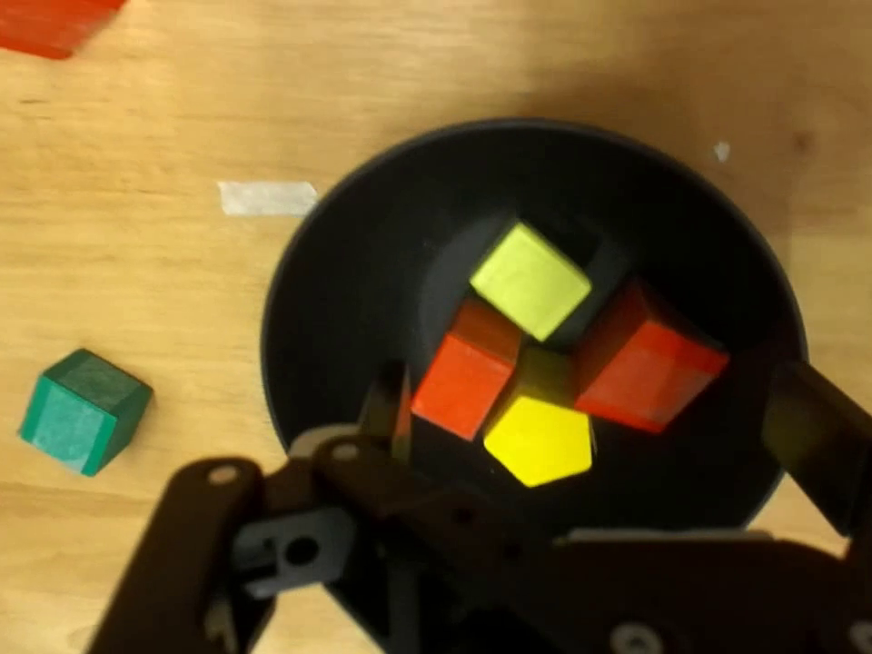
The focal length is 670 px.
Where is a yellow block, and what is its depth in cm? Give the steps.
Position in the image: (527, 278)
Opposite edges: (493, 250), (568, 314)
Apparent size = √((568 - 493)² + (314 - 250)²) = 99 px
Physical size ≈ 3.4 cm
Distance = focal length · physical size / apparent size = 670 · 3.4 / 99 = 23.0 cm
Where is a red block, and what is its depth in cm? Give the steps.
Position in the image: (461, 384)
Opposite edges: (437, 351), (503, 386)
Apparent size = √((503 - 437)² + (386 - 351)²) = 75 px
Physical size ≈ 2.7 cm
Distance = focal length · physical size / apparent size = 670 · 2.7 / 75 = 24.1 cm
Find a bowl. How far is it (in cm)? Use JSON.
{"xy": [397, 234], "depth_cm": 24.3}
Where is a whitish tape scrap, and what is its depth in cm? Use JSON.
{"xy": [252, 198], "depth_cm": 26.6}
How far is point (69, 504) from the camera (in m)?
0.35
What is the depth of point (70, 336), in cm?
30.6
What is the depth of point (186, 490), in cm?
10.1
